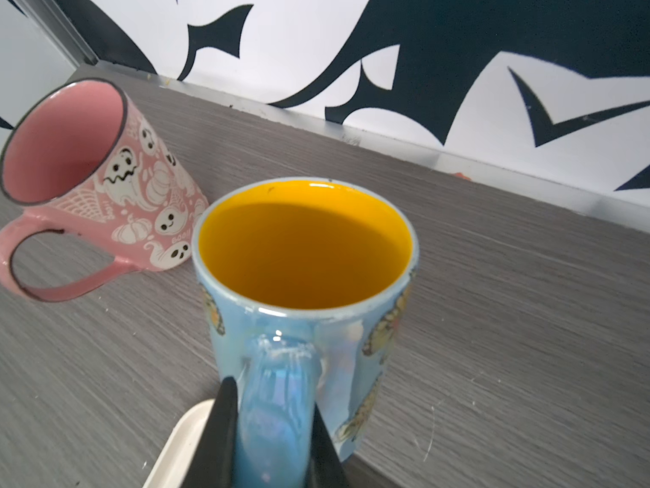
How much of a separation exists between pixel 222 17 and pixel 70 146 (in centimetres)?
18.7

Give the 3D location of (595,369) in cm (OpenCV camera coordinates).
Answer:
(15.8, 7.0, 19.7)

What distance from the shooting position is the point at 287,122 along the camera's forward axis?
292 millimetres

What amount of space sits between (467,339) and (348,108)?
21.4 cm

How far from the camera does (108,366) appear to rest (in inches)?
8.27

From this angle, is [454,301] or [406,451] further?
[454,301]

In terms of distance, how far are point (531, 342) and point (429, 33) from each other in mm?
203

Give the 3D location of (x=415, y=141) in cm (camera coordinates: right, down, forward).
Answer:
(8.3, -9.1, 28.9)

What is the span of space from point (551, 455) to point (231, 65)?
39.6 cm

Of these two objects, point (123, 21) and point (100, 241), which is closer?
point (100, 241)

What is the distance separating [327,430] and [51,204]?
6.42 inches

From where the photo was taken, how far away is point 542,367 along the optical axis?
0.20m

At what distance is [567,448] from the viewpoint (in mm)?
183

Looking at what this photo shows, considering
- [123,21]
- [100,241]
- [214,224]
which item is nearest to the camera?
[214,224]

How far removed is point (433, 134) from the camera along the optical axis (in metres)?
0.28

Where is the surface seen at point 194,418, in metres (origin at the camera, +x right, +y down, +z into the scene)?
(-0.090, 0.112, 0.186)

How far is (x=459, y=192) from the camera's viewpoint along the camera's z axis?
0.811 ft

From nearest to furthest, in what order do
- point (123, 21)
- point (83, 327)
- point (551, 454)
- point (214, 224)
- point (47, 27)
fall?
point (214, 224)
point (551, 454)
point (83, 327)
point (123, 21)
point (47, 27)

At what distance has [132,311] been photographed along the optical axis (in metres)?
0.23

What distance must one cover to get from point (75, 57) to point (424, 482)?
624 mm

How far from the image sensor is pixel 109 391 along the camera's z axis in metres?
0.20

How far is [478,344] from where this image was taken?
8.05 inches

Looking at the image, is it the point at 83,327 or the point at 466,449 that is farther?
the point at 83,327
